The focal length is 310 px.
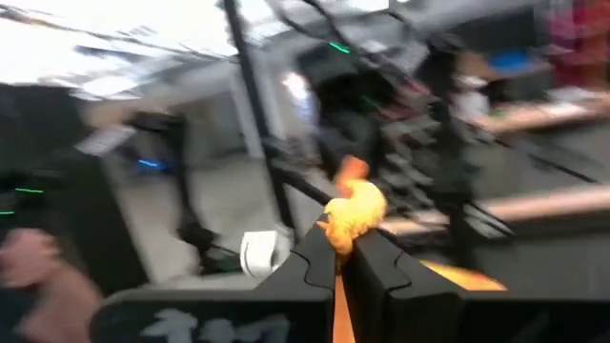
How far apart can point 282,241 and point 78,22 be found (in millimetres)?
4262

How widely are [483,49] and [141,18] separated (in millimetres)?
4035

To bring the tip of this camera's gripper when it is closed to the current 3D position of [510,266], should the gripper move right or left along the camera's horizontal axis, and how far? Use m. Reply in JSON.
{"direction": "right", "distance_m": 0.334}

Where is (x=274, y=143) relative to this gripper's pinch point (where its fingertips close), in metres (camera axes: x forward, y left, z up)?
(0.524, 0.079, 0.080)

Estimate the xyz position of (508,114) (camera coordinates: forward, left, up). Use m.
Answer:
(1.969, -1.293, 0.376)

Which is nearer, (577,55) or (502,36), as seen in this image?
(577,55)

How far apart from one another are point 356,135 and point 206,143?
4636 mm

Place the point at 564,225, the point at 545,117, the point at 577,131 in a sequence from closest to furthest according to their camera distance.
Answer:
the point at 564,225, the point at 545,117, the point at 577,131

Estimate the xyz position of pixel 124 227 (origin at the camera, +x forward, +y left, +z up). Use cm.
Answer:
(238.2, 142.1, -41.9)

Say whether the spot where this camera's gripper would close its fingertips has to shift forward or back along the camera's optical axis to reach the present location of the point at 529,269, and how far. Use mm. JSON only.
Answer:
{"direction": "forward", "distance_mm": 391}

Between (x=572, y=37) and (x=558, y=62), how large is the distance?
0.232 m

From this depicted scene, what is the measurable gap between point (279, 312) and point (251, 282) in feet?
2.313

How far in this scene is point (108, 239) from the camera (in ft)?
7.377

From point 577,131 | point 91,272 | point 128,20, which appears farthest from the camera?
point 128,20

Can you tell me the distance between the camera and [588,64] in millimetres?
2882

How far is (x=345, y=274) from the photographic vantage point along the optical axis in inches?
3.55

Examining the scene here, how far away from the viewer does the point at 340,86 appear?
1.033 ft

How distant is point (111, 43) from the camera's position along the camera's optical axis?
386.6cm

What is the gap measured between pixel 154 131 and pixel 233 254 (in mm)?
349

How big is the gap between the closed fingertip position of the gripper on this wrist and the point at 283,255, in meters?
0.567

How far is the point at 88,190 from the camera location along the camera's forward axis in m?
2.163

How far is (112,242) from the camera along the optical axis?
7.464 ft

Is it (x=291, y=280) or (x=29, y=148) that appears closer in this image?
(x=291, y=280)

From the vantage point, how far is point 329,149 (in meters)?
0.293

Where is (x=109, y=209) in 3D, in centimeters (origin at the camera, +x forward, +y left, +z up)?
(229.1, 148.2, -26.8)

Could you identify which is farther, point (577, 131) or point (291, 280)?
point (577, 131)

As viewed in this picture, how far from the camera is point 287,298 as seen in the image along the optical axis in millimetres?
35
